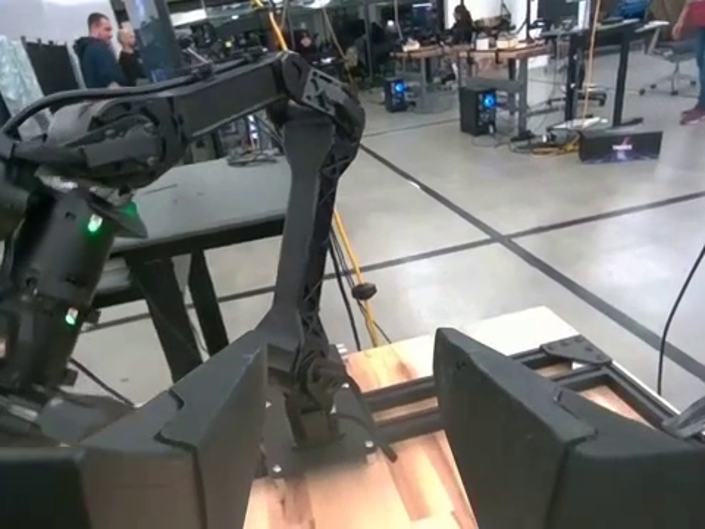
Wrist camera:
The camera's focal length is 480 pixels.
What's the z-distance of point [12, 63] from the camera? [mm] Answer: That's 3922 millimeters.
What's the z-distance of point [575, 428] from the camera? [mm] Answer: That's 66 millimeters.
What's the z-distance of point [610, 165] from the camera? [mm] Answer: That's 3980 millimeters.
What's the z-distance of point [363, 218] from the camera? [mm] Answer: That's 3634 millimeters.
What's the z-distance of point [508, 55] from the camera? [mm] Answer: That's 4745 millimeters.
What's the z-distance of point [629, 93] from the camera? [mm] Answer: That's 5516 millimeters.
